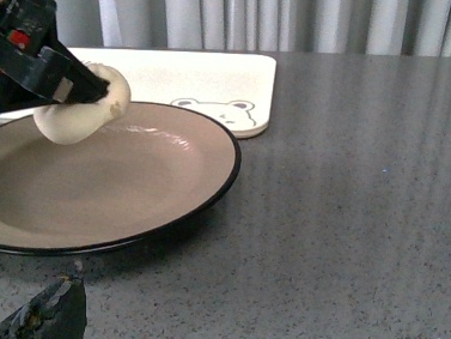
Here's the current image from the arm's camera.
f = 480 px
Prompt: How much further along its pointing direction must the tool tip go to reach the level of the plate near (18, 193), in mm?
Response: 235

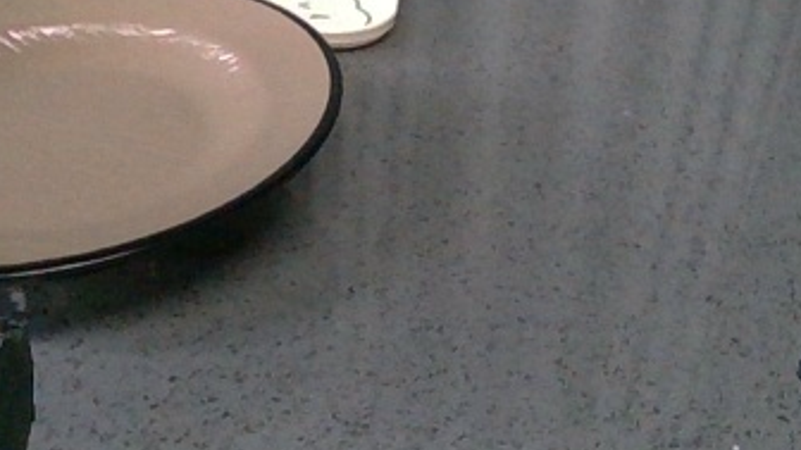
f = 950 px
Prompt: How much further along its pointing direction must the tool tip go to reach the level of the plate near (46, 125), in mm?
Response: 267

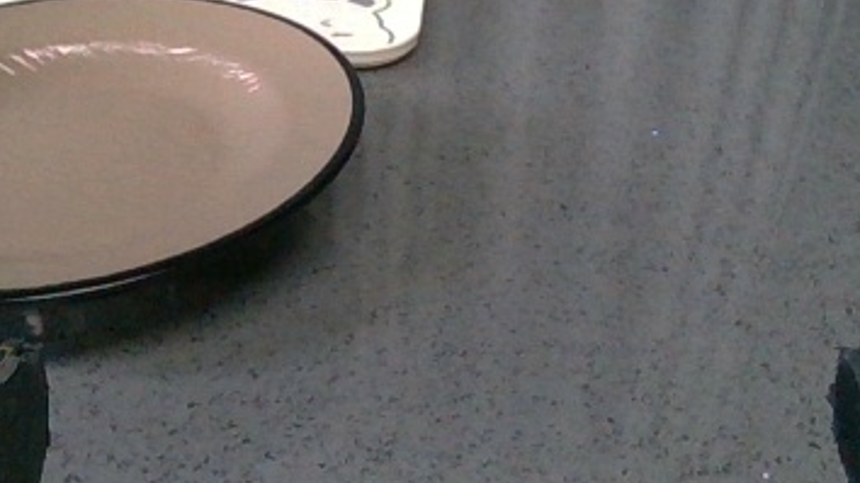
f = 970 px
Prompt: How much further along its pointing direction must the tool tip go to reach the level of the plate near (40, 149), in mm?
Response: 264

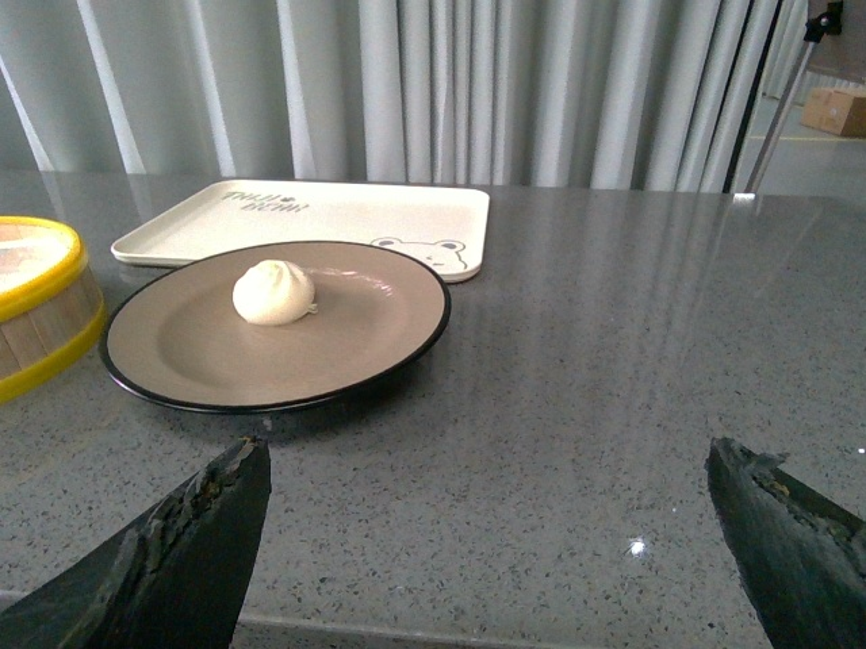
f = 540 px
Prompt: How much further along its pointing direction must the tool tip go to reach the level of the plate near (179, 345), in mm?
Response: 227

